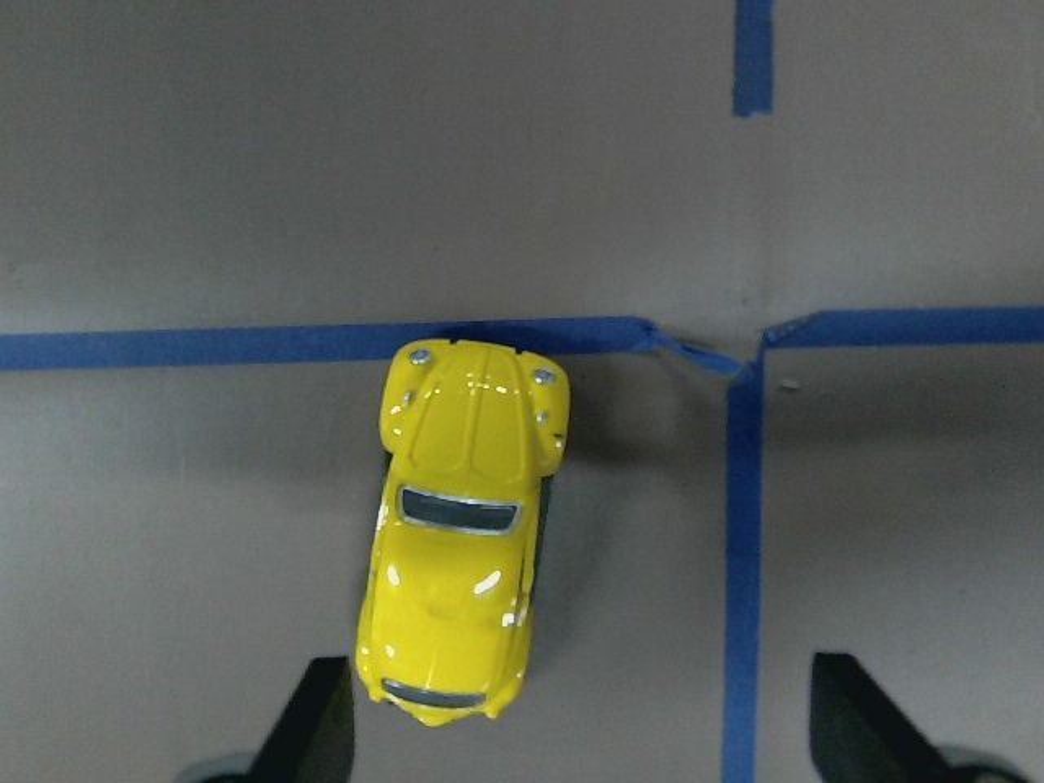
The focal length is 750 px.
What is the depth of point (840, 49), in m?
0.197
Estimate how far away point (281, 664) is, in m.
0.229
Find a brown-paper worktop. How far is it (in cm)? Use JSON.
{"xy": [198, 178], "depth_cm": 20.3}
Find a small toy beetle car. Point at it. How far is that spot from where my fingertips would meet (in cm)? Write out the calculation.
Where the fingertips would meet: pixel (584, 665), depth ≈ 16.0 cm
Small toy beetle car: pixel (462, 545), depth ≈ 18.3 cm
Ahead = object depth − fingertip depth = 18.3 − 16.0 = 2.3 cm
Right of the fingertips ≈ -2.8 cm
Down from the fingertips ≈ -2.1 cm
Straight-line distance = √(ahead² + right² + down²) = √(2.3² + (-2.8)² + (-2.1)²) = 4.2 cm
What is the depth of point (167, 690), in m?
0.231
